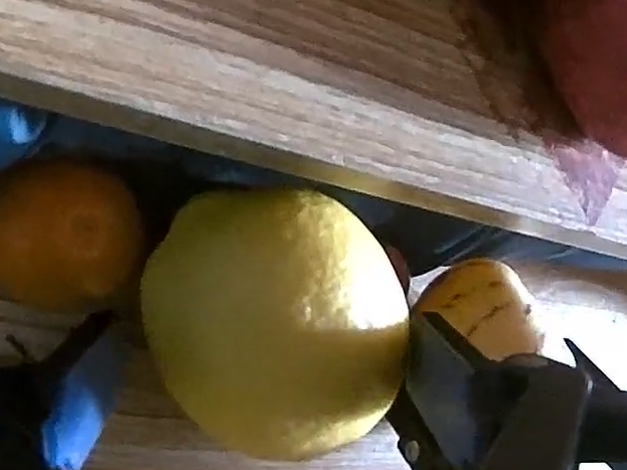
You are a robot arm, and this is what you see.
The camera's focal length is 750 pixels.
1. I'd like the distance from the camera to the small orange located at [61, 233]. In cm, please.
Depth: 14.3 centimeters.
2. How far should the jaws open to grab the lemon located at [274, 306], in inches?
Around 2.1 inches across.
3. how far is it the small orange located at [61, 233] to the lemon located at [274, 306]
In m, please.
0.045 meters
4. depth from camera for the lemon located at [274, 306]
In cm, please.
About 13.3 centimeters.
